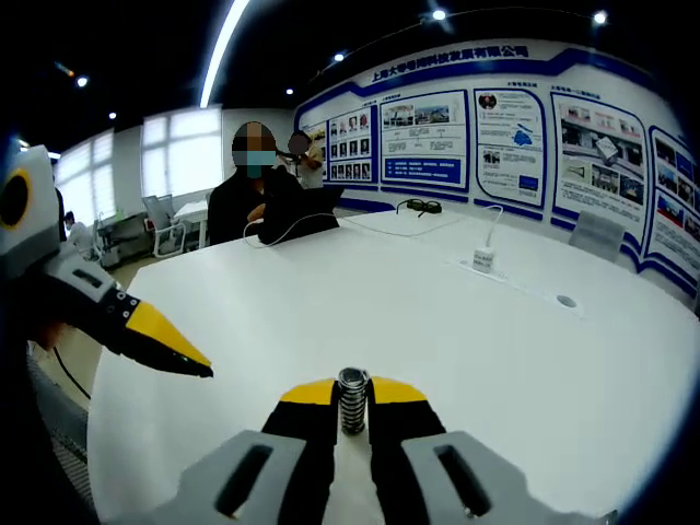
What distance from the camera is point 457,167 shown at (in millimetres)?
1946

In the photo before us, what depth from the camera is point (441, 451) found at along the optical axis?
0.047m

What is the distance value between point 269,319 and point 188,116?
4854mm

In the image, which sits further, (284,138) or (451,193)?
(284,138)

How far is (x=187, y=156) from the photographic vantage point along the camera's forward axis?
3.020 metres

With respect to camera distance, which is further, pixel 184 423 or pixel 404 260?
pixel 404 260

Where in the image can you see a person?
(257, 191)

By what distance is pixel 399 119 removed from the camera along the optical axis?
2237 millimetres

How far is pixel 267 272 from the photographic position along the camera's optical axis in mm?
371

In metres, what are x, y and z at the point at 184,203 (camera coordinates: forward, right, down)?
(3.287, -3.149, -1.232)

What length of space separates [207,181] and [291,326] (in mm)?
4532

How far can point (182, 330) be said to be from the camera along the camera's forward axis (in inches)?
8.36

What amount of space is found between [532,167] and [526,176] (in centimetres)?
10.0

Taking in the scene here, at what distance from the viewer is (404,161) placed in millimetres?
2426

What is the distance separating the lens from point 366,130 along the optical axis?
2679 millimetres

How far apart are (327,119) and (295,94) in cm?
141.7

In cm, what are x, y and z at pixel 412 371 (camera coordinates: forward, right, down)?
(17.8, 5.0, 8.6)

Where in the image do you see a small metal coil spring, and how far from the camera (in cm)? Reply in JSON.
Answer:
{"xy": [351, 401], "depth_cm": 10.8}

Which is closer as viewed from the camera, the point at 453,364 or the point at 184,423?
the point at 184,423
